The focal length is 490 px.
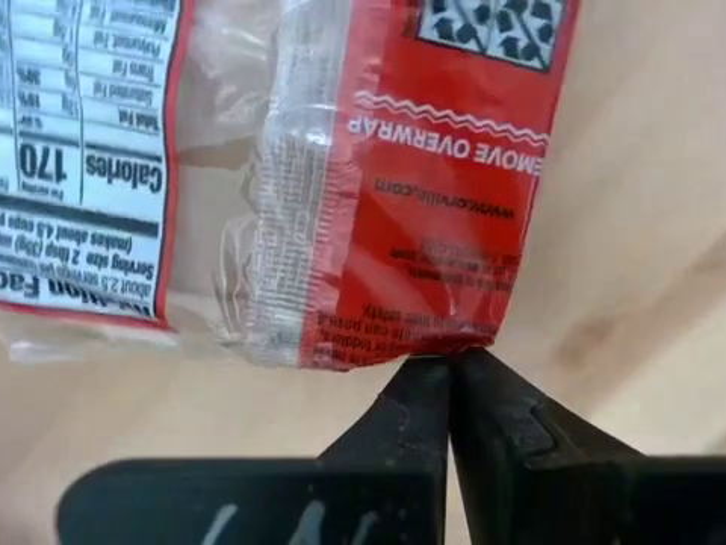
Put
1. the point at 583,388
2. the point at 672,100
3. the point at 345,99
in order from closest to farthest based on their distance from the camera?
the point at 345,99 → the point at 672,100 → the point at 583,388

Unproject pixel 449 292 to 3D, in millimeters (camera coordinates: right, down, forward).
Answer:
(16, 4, 87)

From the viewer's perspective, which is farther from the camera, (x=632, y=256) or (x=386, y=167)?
(x=632, y=256)

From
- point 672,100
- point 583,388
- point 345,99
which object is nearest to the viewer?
point 345,99

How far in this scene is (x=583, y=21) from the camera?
0.096 meters

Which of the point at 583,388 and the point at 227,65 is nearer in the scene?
the point at 227,65

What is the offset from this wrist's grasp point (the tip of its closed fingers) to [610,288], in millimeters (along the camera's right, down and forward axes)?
(41, -16, 5)

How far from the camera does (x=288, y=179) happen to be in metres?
0.084

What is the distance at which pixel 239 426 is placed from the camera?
0.121 m

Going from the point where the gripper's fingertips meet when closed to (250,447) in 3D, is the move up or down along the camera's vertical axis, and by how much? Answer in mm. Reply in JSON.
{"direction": "down", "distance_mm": 23}

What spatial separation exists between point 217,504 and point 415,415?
0.118 feet

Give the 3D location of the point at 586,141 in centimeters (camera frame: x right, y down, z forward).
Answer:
(4.9, -2.9, 10.3)

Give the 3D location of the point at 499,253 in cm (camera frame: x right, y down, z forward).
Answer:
(2.5, -0.3, 8.6)

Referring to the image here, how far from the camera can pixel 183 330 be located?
9.3 cm

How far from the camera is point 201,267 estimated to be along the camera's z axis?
0.295ft

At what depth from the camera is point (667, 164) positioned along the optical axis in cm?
10.5

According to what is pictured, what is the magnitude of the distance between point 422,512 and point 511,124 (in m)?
0.065

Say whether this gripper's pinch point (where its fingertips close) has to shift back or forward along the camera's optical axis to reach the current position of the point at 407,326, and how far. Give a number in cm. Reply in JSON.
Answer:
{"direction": "back", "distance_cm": 2.0}

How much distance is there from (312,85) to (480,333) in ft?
0.171

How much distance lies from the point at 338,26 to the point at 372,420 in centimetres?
6.0

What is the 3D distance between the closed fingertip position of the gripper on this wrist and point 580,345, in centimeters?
3.6

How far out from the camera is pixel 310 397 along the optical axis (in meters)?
0.120

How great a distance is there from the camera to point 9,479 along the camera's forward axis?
0.125 metres

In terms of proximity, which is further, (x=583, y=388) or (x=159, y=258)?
(x=583, y=388)

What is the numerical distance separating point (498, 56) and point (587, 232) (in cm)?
5.0

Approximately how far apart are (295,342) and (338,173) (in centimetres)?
3.1

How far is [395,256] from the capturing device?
0.280ft
